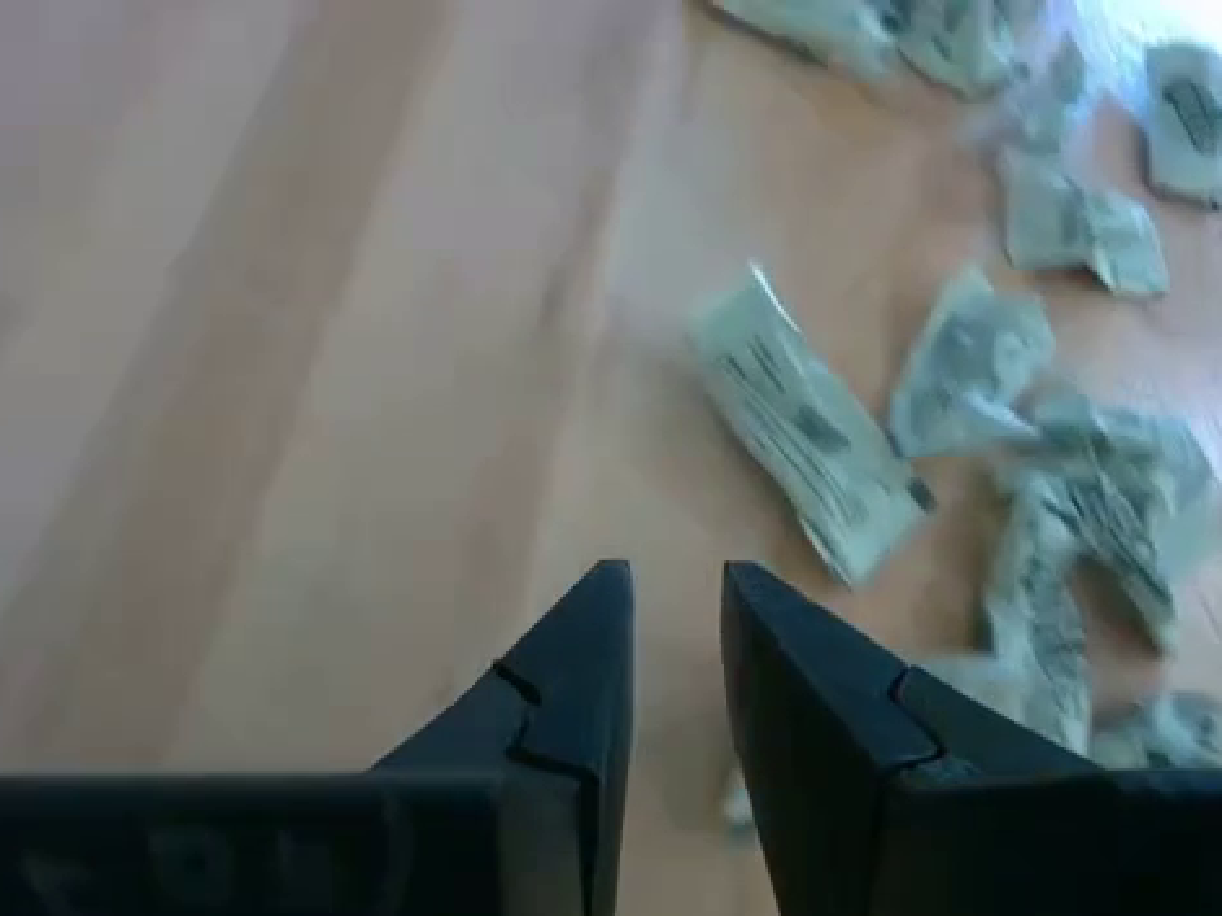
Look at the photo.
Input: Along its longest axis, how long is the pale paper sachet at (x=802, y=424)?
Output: Approx. 5.7 centimeters.
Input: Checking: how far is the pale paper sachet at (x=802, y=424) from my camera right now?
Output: Approx. 16.3 centimeters.
